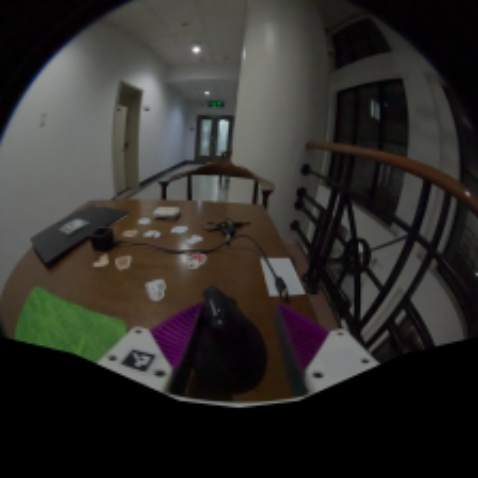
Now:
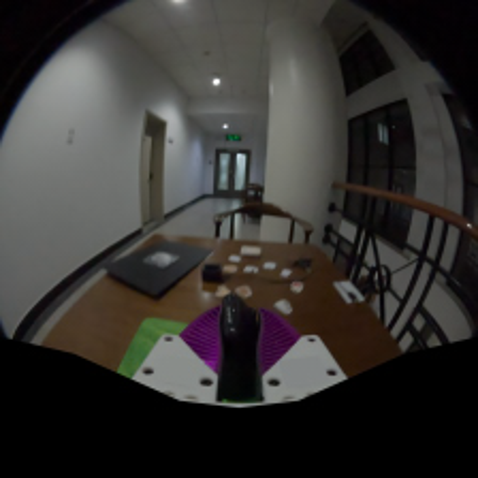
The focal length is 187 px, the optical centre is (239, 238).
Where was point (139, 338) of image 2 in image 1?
[27, 305]
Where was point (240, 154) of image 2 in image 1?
[222, 120]
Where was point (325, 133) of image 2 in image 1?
[300, 90]
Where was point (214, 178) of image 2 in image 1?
[195, 144]
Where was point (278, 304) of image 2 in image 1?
[151, 284]
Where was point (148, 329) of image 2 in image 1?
[32, 297]
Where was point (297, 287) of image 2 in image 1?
[196, 261]
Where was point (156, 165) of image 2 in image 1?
[131, 133]
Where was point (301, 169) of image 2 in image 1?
[271, 127]
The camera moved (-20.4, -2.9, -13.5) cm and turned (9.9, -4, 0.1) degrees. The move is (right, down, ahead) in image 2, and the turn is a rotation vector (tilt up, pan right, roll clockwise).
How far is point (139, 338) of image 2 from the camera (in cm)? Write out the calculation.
In image 1: (27, 305)
Lens distortion: too large to triangulate
Depth by eye ≈ 25.2 cm
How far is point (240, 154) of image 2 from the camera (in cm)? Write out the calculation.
In image 1: (222, 120)
Lens distortion: too large to triangulate
Depth by eye ≈ 639.4 cm
